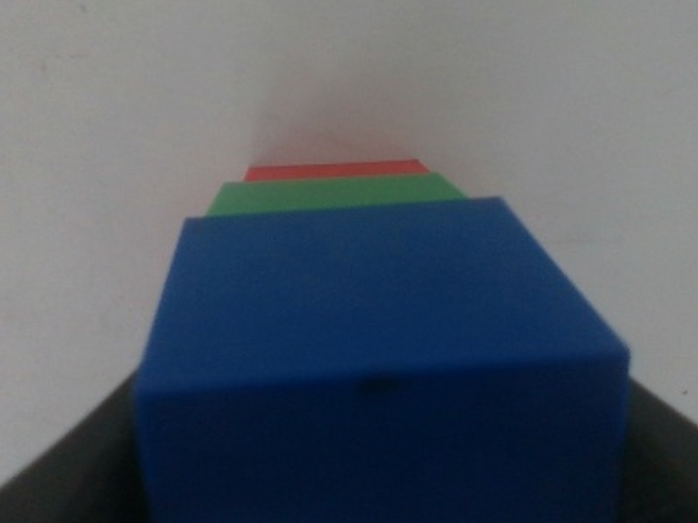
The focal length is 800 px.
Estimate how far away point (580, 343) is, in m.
0.101
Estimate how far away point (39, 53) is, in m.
0.221
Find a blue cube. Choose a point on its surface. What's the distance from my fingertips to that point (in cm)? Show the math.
Where the fingertips would meet: pixel (383, 401), depth ≈ 11.9 cm
Blue cube: pixel (377, 331), depth ≈ 10.2 cm
Ahead = object depth - fingertip depth = 10.2 - 11.9 = -1.7 cm
Right of the fingertips ≈ -0.1 cm
Down from the fingertips ≈ -1.3 cm
Straight-line distance = sqrt(ahead^2 + right^2 + down^2) = sqrt((-1.7)^2 + (-0.1)^2 + (-1.3)^2) = 2.1 cm
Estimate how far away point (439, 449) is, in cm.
9.3
